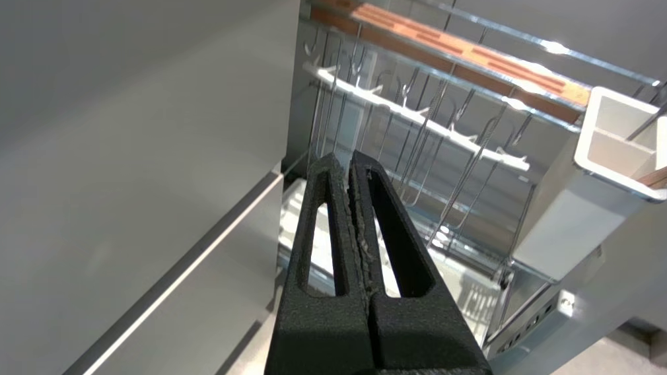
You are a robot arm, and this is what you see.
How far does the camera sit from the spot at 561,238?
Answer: 45.3 centimeters
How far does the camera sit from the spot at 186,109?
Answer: 31.1 centimeters
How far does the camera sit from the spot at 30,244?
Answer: 23.5 centimeters
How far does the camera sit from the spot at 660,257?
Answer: 38.1 centimeters
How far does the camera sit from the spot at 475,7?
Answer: 67.3 centimeters
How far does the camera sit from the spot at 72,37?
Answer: 20.0 centimeters
